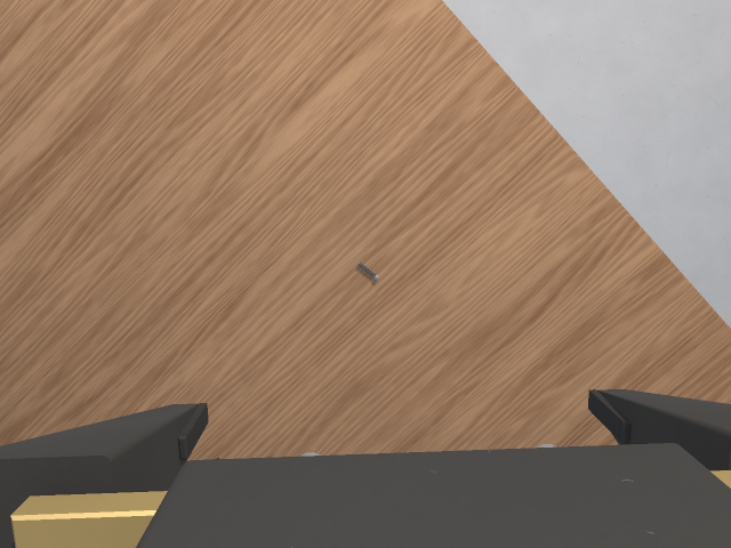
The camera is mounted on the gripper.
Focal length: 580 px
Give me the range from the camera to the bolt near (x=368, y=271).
Around 38.9 cm.
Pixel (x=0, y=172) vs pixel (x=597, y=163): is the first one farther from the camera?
Nope.
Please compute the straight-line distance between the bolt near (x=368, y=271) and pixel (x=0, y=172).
Around 24.8 cm.
